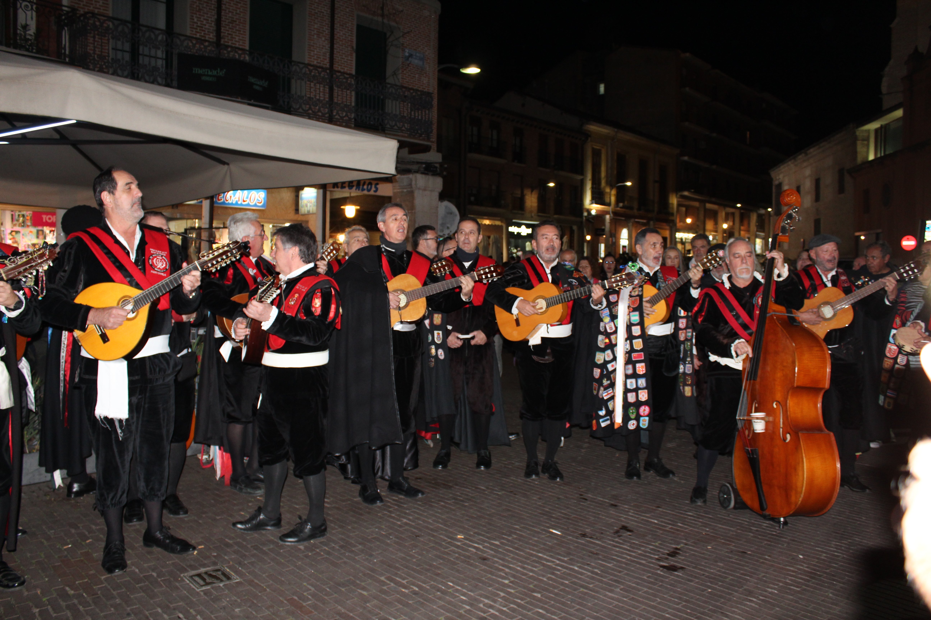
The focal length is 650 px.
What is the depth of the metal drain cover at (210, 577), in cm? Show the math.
Edges: (182, 575), (239, 579)
True size ≈ 31.9 cm
Size in the image = sqrt((239 - 182)^2 + (579 - 575)^2) = 57 px
Distance = focal length * true size / size in the image = 650 * 31.9 / 57 = 363.8 cm
